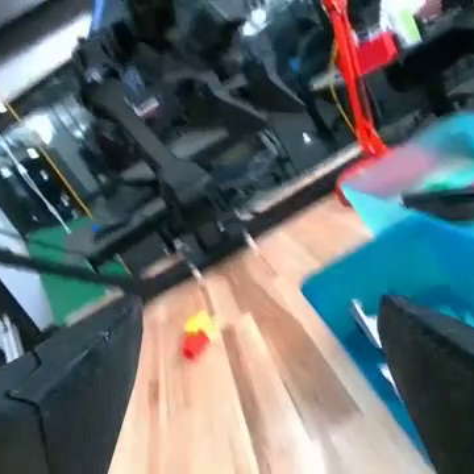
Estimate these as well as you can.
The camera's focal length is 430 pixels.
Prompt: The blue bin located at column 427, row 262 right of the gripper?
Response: Yep.

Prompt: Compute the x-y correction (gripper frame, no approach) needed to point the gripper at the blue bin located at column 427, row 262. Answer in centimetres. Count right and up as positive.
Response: 17.3, -10.3

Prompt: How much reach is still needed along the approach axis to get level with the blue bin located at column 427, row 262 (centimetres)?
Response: 26.1

